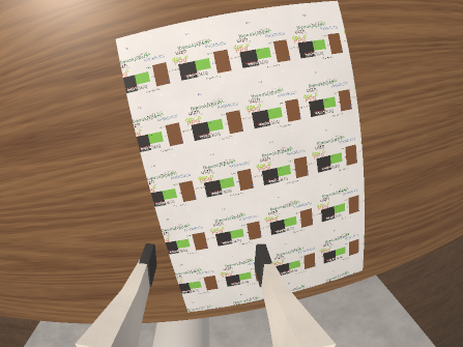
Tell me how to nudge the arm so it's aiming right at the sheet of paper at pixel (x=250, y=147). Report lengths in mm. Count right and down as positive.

[+40, -50]

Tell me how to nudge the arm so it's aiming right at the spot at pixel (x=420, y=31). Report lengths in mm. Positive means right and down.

[+231, -175]

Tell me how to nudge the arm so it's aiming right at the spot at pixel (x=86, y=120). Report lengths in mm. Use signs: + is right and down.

[-110, -75]

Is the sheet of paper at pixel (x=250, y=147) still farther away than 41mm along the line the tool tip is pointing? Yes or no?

Yes.

